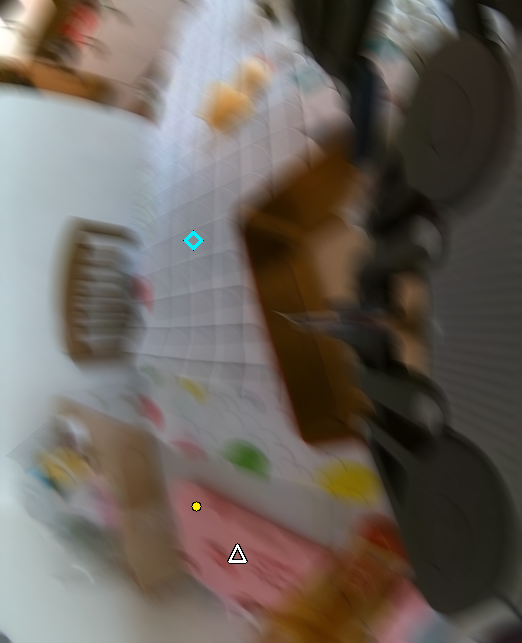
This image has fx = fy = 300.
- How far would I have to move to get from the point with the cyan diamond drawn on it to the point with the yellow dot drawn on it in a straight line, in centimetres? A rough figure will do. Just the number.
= 34
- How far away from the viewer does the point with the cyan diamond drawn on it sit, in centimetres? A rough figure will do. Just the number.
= 36
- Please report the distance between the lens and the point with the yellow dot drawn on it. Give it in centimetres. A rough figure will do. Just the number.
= 33
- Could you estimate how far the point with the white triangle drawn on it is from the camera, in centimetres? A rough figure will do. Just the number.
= 30
